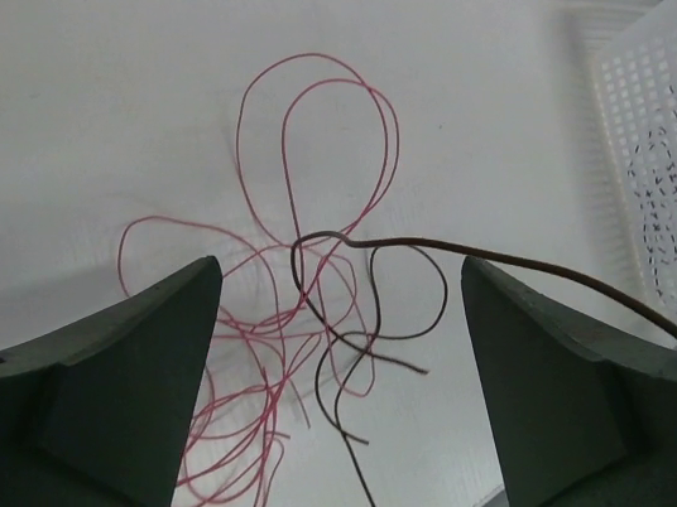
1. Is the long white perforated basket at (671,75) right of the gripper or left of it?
Right.
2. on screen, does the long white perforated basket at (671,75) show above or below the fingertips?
Above.
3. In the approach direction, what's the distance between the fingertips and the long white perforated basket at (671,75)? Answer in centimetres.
26.1 cm.
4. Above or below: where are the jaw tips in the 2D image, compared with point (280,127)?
Below.
